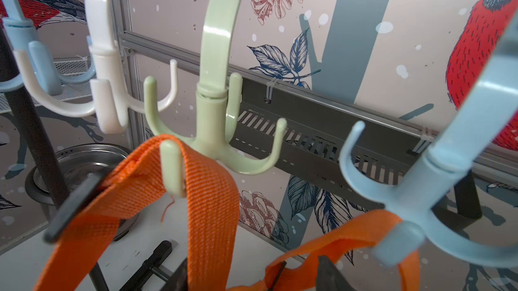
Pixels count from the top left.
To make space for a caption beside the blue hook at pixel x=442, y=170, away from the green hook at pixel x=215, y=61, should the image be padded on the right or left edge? Right
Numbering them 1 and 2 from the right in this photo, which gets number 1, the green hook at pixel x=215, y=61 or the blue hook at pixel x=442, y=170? The blue hook
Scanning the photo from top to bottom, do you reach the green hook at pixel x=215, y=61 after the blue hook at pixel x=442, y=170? No
